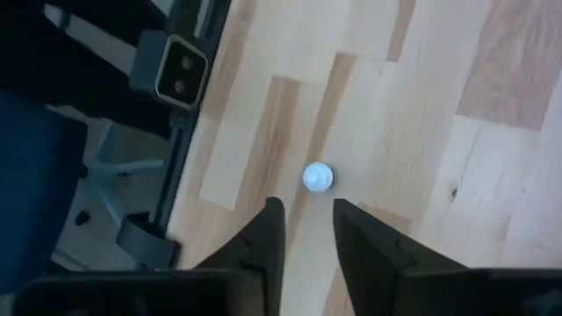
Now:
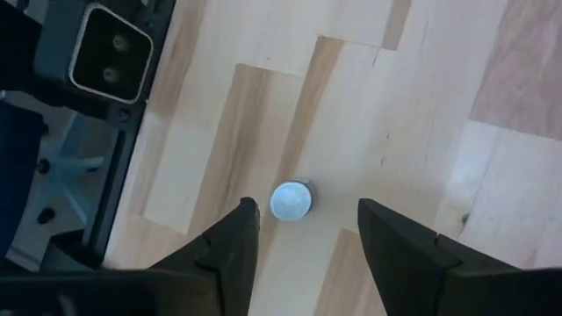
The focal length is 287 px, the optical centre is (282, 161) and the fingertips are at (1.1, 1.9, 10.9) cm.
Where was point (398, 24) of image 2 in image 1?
[398, 42]
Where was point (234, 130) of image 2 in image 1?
[270, 127]
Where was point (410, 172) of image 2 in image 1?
[410, 156]
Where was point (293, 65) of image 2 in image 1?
[317, 76]
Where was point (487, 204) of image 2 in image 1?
[472, 180]
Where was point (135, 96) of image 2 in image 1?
[194, 101]
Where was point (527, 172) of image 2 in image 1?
[503, 154]
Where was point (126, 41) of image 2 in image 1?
[189, 61]
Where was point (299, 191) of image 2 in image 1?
[324, 171]
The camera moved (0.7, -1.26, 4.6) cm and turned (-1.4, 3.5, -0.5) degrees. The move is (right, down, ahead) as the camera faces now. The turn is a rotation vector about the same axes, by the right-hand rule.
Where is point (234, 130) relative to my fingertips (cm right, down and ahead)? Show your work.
In image 1: (270, 127)
Lens distortion: small
Without the rotation = (270, 127) rotated by (1.4, -3.5, 0.5) degrees = (253, 120)
Shift in x = 253 - 234 = 19 px
Pixels from centre = 253 - 282 = -29 px
Depth = (focal length * move right - pixels from centre * move ahead) / shift = (287 * 0.7 - (-29) * 4.6) / 19 = (200.9 - (-133.4)) / 19 = 334.3 / 19 = 17.6 cm
Right of the camera = (x - centre x) * depth / focal length = (234 - 282) * 17.6 / 287 = -2.9 cm
Down from the camera = (y - centre y) * depth / focal length = (130 - 161) * 17.6 / 287 = -1.9 cm
Offset = (right, down, depth) - fingertips = (-2.9, -1.9, 17.6) - (1.1, 1.9, 10.9) = (-4.0, -3.8, 6.7) cm
Between the fingers? no
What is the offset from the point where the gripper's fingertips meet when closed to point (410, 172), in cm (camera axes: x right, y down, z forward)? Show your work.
In image 1: (410, 156)
Lens distortion: small
Without the rotation = (410, 156) rotated by (1.4, -3.5, 0.5) degrees = (390, 150)
Shift in y = 150 - 172 = -22 px
Pixels from centre = 150 - 161 = -11 px
Depth = (focal length * move down - pixels from centre * move ahead) / shift = (287 * (-1.26) - (-11) * 4.6) / (-22) = (-361.62 - (-50.6)) / (-22) = -311.02 / (-22) = 14.1 cm
Right of the camera = (x - centre x) * depth / focal length = (410 - 282) * 14.1 / 287 = 6.3 cm
Down from the camera = (y - centre y) * depth / focal length = (172 - 161) * 14.1 / 287 = 0.5 cm
Offset = (right, down, depth) - fingertips = (6.3, 0.5, 14.1) - (1.1, 1.9, 10.9) = (5.2, -1.4, 3.2) cm
Between the fingers? no
